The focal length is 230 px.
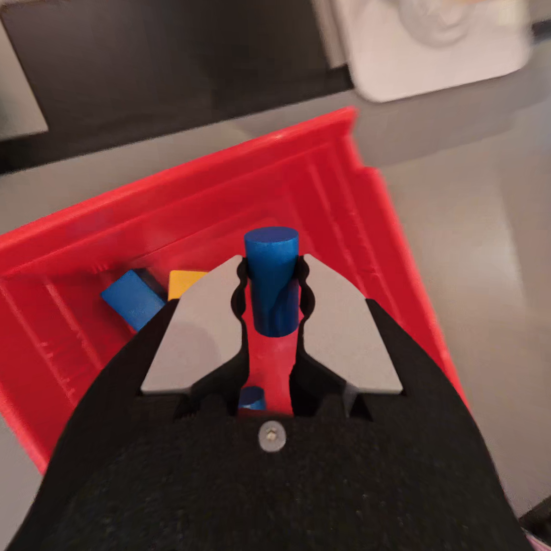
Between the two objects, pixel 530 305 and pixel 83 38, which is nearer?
pixel 83 38

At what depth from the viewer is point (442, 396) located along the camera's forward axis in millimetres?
60

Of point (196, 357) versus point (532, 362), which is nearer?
point (196, 357)

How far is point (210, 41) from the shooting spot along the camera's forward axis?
204mm

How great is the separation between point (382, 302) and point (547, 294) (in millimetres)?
306

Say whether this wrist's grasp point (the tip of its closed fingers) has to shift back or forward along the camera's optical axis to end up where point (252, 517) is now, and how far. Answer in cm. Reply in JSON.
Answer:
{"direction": "back", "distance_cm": 10.4}

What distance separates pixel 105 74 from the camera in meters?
0.19

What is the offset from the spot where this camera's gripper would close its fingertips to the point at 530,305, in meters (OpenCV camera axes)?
(0.331, 0.049, 0.156)

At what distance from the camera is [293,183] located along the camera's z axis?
19.7cm

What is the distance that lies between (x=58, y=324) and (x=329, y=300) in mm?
162

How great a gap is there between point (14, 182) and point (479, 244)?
461 millimetres

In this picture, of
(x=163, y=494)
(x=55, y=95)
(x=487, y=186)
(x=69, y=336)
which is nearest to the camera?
(x=163, y=494)

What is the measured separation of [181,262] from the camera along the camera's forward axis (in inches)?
8.16

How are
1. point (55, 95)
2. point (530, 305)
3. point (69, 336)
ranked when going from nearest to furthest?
point (69, 336) < point (55, 95) < point (530, 305)

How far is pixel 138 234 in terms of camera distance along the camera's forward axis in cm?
15.2

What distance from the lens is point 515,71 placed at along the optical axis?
27.3 centimetres

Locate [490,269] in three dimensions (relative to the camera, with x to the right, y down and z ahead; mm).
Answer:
(263, -8, 283)

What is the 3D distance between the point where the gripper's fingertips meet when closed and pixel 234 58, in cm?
20.1

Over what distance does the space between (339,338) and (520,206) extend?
36.8 centimetres

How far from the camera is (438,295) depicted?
269 mm

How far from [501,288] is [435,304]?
0.323 feet

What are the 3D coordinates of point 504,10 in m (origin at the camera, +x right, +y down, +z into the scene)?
(0.257, -0.297, 0.259)

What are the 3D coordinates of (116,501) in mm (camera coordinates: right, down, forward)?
(-28, 40, 41)

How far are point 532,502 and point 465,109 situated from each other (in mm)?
518

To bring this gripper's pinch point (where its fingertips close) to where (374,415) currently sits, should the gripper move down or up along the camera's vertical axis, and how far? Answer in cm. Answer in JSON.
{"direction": "down", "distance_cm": 4.4}

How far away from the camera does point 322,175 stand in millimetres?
168

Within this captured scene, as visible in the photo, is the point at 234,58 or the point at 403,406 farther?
the point at 234,58
